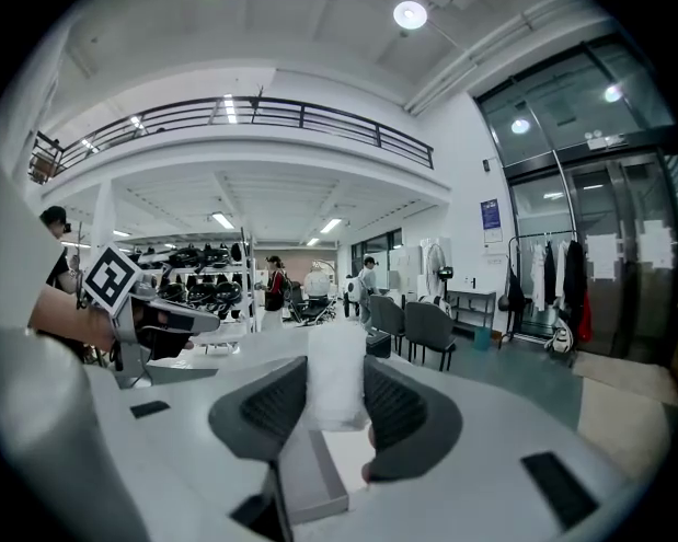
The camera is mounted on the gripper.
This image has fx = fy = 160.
> Estimate the camera's range to the spot at (x=210, y=246).
1.93 meters
> Could you check which is nearer to the camera, the spot at (x=423, y=220) or the spot at (x=399, y=139)?
The spot at (x=399, y=139)
> Say which is more distant from the camera: the spot at (x=426, y=199) or the spot at (x=408, y=288).
The spot at (x=408, y=288)
